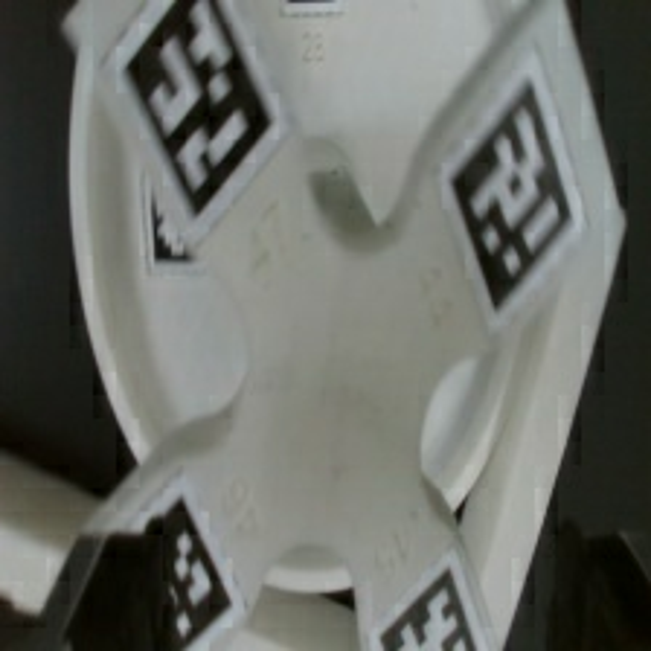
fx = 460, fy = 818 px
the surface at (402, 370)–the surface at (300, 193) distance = 0.031 m
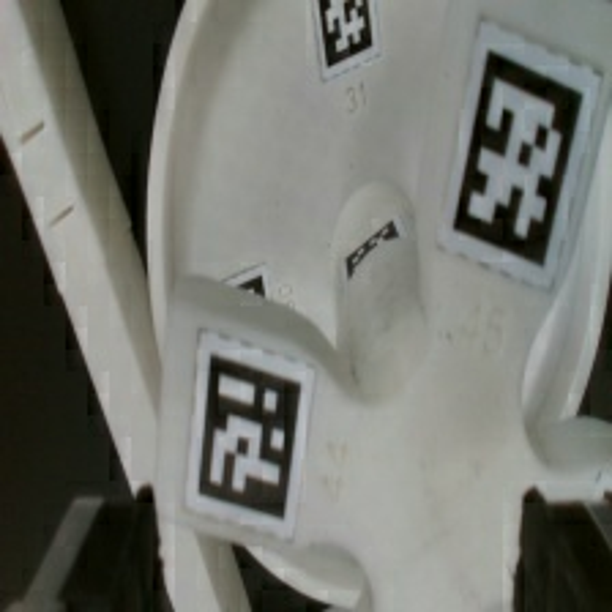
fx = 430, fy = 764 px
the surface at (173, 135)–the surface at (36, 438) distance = 0.121 m
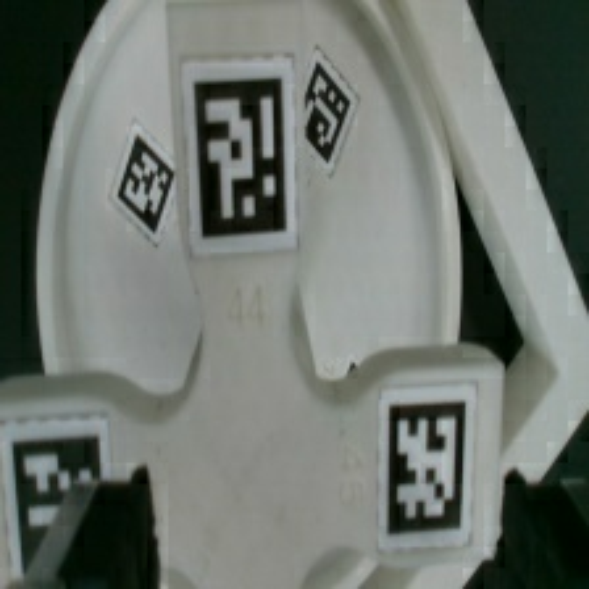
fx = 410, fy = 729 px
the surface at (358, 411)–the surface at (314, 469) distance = 0.014 m
